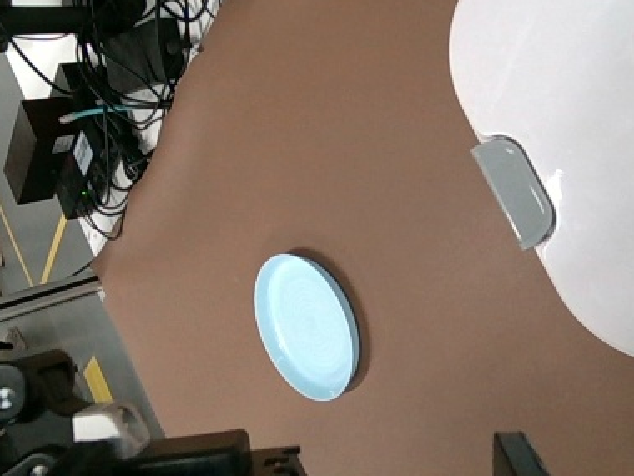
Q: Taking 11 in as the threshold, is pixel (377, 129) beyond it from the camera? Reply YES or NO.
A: YES.
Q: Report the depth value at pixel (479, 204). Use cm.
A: I'd say 56.3 cm.
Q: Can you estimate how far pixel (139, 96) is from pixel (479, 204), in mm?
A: It comes to 607 mm.
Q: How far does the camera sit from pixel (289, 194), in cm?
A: Pixel (289, 194) sits about 77.0 cm away.
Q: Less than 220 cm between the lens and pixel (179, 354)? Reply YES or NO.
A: YES.
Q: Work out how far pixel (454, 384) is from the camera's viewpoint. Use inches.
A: About 25.2 in.
